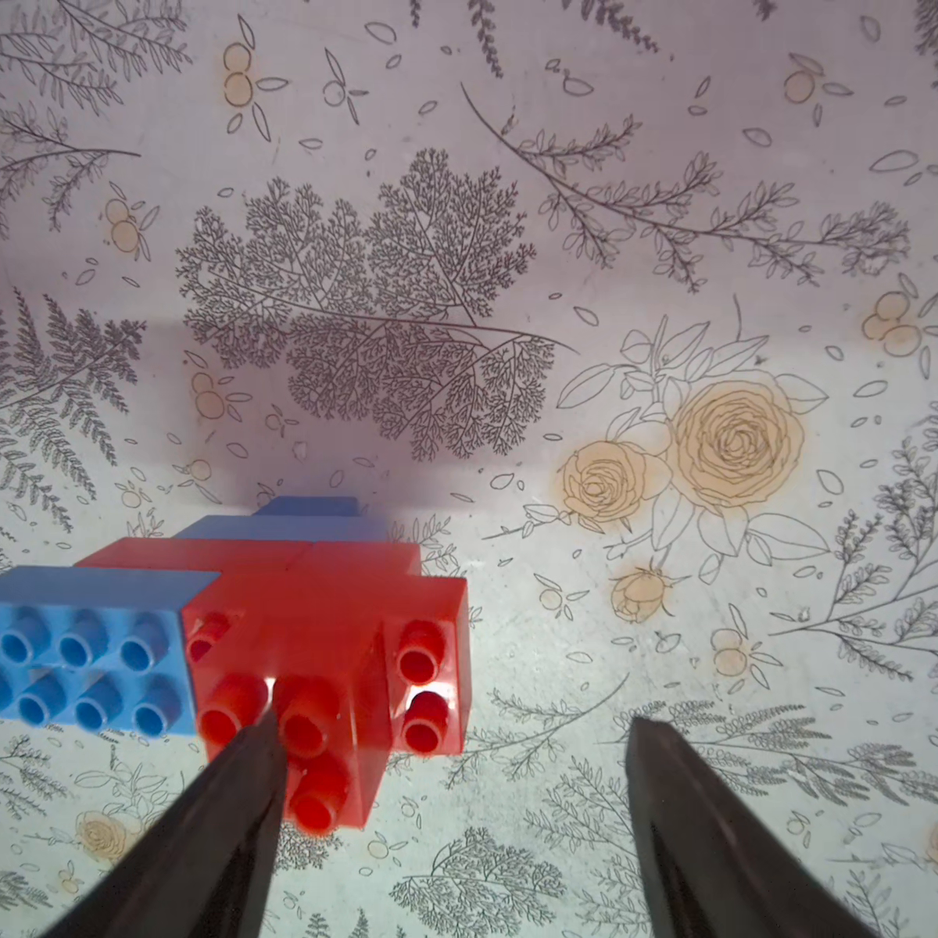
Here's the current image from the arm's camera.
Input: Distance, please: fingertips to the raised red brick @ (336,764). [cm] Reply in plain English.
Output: My estimate: 2.6 cm.
